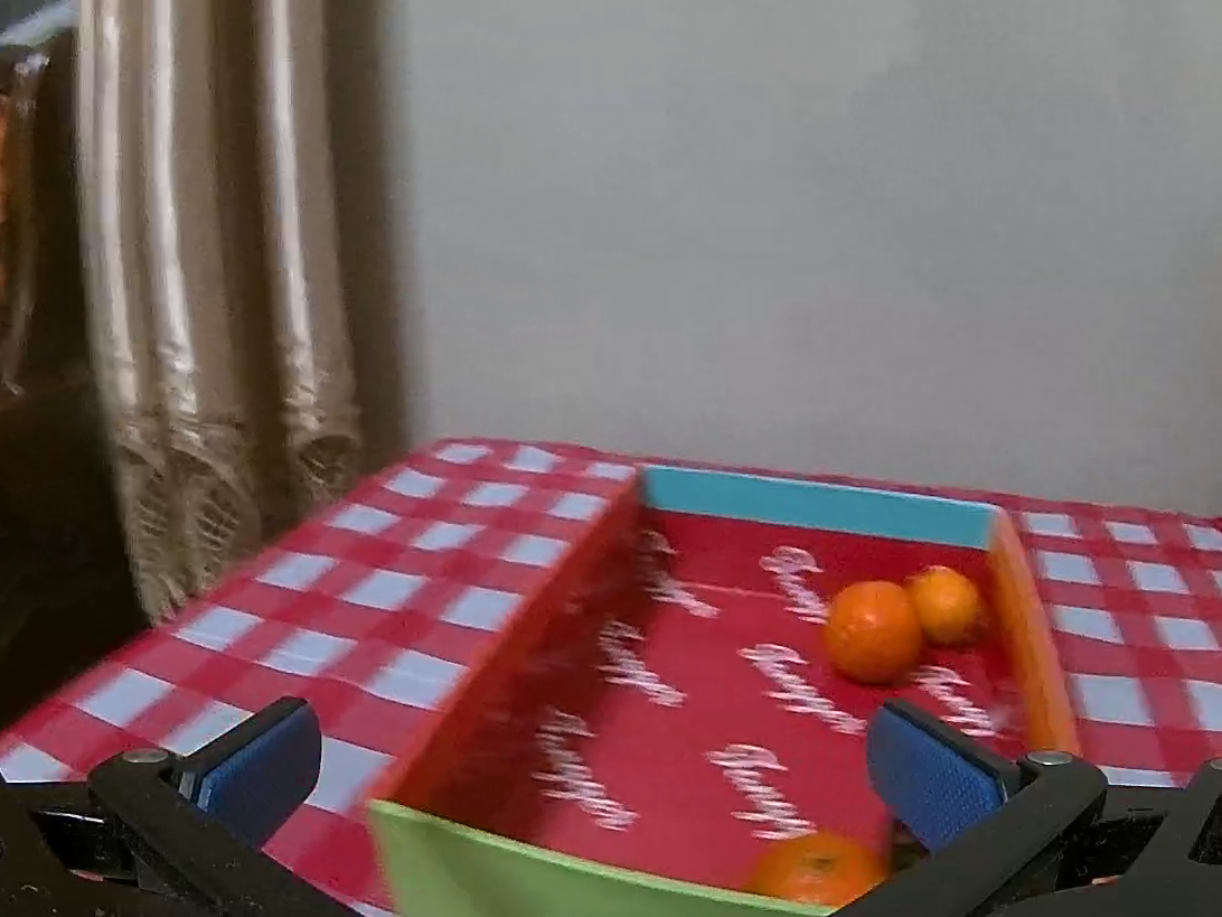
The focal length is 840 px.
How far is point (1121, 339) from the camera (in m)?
0.478
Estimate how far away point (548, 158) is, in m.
0.570
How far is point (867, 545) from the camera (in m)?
0.360
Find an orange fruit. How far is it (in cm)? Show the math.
Location: (874, 632)
Edges: (872, 581), (872, 683)
Size in pixels = 683 - 581 = 102 px
Real size: about 4.0 cm
Depth = focal length * real size / size in pixels = 840 * 4.0 / 102 = 32.9 cm
